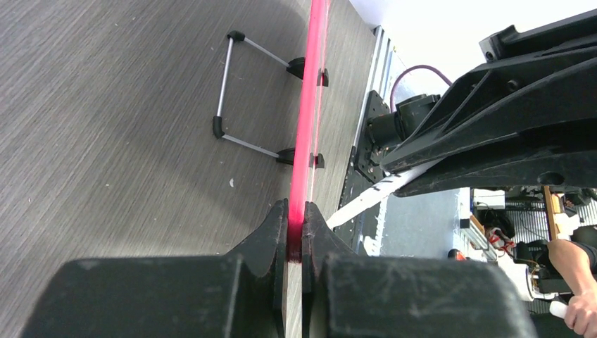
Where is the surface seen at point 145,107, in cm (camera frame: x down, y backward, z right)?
(-6.5, -31.0, -15.7)

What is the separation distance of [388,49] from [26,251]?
2.519 feet

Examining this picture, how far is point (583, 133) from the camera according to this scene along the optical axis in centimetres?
13.3

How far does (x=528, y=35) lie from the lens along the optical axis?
0.158 m

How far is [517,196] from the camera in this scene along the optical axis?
3.408m

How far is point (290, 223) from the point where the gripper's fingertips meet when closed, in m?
0.034

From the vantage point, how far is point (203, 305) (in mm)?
31

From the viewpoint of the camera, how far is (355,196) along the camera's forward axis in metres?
0.539

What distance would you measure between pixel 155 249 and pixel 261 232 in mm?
236

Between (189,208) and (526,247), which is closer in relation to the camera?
(189,208)

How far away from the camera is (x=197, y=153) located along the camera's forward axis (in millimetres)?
341

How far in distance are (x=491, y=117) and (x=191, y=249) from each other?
0.944ft

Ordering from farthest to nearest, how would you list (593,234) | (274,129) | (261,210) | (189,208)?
(593,234) → (274,129) → (261,210) → (189,208)

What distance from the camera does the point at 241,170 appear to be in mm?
379

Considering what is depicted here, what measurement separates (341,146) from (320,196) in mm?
112

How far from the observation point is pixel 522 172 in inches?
5.71

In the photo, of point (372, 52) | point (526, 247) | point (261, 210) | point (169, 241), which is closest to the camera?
point (169, 241)

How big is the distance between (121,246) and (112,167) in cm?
7.2

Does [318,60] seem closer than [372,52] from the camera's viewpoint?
Yes

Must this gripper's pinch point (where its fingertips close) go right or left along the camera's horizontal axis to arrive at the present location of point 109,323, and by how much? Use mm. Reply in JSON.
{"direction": "left", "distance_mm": 16}

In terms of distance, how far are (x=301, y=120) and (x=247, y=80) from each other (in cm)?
31.4

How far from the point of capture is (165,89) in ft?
1.077

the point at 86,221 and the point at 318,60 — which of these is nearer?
the point at 318,60

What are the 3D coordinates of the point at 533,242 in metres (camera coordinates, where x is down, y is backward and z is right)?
(0.750, -3.154, 2.472)

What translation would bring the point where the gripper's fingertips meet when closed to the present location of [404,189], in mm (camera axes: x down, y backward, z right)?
(-7, -33, 66)

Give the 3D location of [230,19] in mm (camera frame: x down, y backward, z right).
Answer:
(-206, -410, -92)

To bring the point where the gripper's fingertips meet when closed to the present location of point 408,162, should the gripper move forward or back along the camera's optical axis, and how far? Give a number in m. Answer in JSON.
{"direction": "forward", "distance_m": 0.024}
